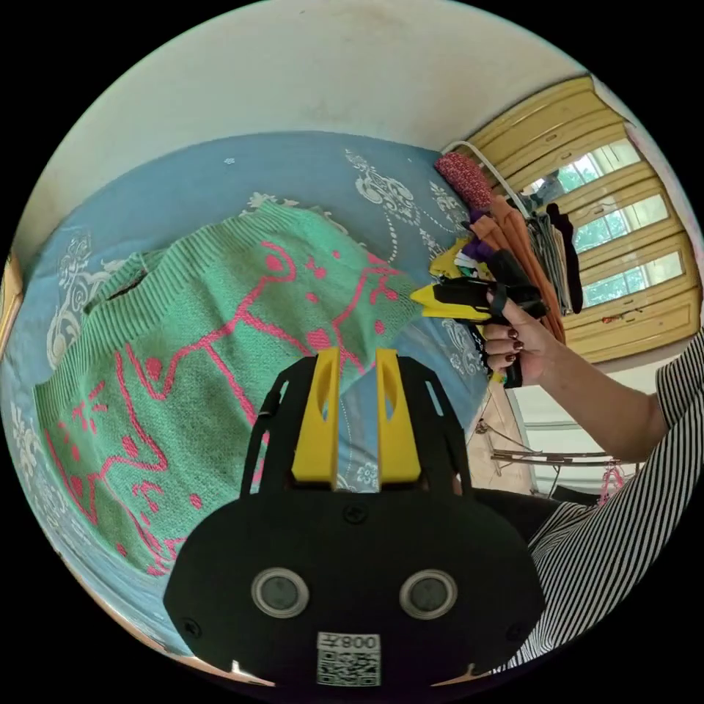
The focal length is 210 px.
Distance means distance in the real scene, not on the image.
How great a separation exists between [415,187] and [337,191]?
39.9cm

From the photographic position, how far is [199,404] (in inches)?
7.51

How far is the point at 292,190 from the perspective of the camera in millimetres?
352

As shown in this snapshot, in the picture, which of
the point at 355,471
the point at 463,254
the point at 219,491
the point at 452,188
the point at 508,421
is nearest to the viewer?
the point at 219,491

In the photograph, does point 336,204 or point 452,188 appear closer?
point 336,204

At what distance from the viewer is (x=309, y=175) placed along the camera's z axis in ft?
1.24

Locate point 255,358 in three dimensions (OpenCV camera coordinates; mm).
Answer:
(-116, 1, 225)

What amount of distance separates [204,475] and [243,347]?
15.5 cm

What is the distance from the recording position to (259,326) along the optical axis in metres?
0.23

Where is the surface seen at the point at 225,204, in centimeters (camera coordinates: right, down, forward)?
(-24.5, -28.9, 27.8)

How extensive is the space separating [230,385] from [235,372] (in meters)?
0.02

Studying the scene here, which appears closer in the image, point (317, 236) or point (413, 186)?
point (317, 236)

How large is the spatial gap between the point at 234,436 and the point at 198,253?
0.25 meters

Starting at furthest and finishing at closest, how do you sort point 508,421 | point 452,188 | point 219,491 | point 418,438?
point 508,421 > point 452,188 > point 219,491 > point 418,438

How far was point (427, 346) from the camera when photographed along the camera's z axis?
444 mm

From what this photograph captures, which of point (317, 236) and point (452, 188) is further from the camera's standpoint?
point (452, 188)

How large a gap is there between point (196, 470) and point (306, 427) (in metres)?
0.20

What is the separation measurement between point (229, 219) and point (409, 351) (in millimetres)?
405

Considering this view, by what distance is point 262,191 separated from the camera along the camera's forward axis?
0.32 metres

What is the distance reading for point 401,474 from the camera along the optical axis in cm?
6.2

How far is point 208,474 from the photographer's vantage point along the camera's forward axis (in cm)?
17.1

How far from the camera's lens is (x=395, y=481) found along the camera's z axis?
62 millimetres

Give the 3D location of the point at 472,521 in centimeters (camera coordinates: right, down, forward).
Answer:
(3.4, 4.7, 4.2)
